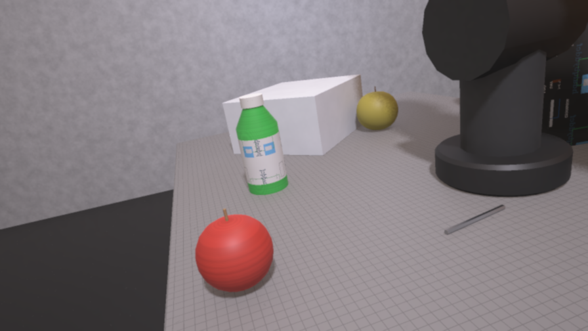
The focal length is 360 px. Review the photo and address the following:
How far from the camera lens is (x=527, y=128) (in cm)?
36.6

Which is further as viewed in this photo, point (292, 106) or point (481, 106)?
point (292, 106)

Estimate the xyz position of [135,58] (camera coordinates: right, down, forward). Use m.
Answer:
(-1.152, -0.775, 2.618)

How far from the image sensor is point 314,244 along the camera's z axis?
342 millimetres

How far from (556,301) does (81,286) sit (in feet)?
6.777

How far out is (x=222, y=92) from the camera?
282.6 centimetres

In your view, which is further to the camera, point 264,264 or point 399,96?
point 399,96

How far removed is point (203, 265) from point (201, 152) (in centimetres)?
49.7

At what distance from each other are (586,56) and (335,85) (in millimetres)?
339

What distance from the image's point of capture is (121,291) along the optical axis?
5.602 feet

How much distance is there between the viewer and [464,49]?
35.2 centimetres

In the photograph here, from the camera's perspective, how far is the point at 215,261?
266 mm

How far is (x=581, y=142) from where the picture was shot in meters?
0.461

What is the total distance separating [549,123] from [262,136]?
359 mm

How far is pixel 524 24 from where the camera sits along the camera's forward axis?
0.312m

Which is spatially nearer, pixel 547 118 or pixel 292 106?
pixel 547 118

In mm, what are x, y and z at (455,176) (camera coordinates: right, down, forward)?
(176, 13, 393)
